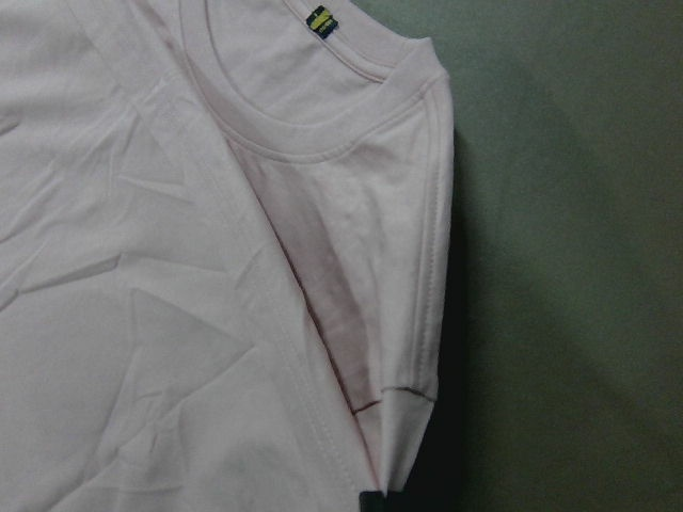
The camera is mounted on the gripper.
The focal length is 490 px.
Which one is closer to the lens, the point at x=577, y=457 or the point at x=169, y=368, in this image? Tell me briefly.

That would be the point at x=577, y=457.

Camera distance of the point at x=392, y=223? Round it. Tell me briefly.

The point at x=392, y=223 sits about 22 cm away.

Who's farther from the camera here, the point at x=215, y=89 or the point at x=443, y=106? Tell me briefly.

The point at x=215, y=89 is further.

